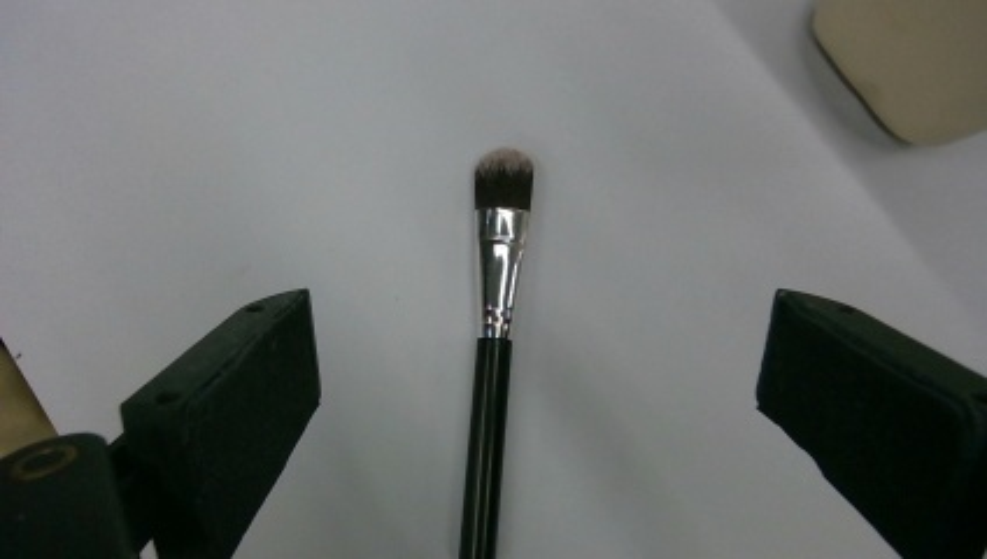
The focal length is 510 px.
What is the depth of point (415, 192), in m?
0.182
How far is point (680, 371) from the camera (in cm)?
17.9
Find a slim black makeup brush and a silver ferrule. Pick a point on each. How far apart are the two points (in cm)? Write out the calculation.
Slim black makeup brush: at (506, 168), depth ≈ 17.9 cm
Silver ferrule: at (501, 222), depth ≈ 17.6 cm
Offset across the image ≈ 1.9 cm
Depth offset = 17.9 - 17.6 = 0.3 cm
Distance = sqrt(offset across the image^2 + depth offset^2) = sqrt(1.9^2 + 0.3^2) = 1.9 cm
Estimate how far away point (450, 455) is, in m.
0.169
